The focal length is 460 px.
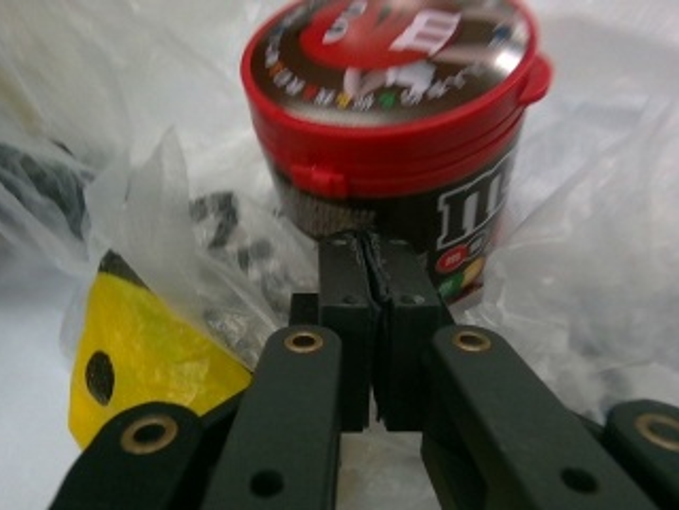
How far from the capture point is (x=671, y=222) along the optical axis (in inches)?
5.60

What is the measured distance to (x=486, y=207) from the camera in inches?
4.45

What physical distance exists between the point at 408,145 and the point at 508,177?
0.041 metres

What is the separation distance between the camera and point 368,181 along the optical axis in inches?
3.75

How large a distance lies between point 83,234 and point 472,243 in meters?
0.134

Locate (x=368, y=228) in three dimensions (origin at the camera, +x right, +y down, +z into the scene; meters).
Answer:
(0.006, -0.005, 0.094)

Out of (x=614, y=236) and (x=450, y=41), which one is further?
(x=614, y=236)

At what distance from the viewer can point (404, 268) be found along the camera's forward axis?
3.34 inches

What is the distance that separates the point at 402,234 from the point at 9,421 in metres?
0.138

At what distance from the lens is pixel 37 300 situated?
171 millimetres

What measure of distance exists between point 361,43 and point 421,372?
69 mm

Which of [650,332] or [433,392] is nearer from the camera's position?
[433,392]

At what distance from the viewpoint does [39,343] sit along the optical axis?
0.159 meters

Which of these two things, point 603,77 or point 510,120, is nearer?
point 510,120

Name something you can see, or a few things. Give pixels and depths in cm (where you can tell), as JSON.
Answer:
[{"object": "yellow packet", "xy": [151, 360]}, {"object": "tub", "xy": [395, 117], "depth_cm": 8.6}]

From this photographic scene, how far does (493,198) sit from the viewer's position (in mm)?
113

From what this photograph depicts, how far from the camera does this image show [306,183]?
10.0 centimetres

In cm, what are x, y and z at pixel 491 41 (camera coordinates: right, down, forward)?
(3.1, -4.4, 9.4)
